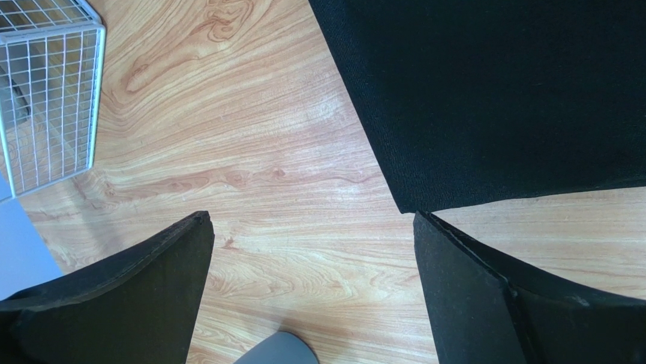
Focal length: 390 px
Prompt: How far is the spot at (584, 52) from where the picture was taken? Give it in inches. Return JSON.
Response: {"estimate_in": 5.3}

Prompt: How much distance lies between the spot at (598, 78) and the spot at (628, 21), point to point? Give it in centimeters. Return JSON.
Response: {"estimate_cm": 1.9}

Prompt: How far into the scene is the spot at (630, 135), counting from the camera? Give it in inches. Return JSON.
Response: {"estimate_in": 5.4}

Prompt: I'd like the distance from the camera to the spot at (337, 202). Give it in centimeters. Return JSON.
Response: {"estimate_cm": 24.3}

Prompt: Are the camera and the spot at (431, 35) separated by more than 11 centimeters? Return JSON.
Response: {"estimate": true}

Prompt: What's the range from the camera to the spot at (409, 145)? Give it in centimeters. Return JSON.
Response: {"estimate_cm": 18.6}

